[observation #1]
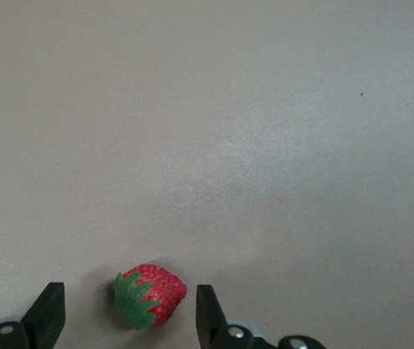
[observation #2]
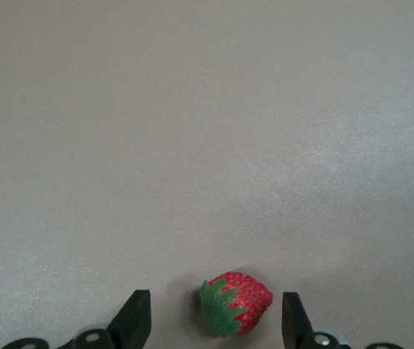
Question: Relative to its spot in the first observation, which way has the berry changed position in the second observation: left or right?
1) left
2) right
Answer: 2

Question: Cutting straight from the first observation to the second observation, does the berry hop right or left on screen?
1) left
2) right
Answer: 2

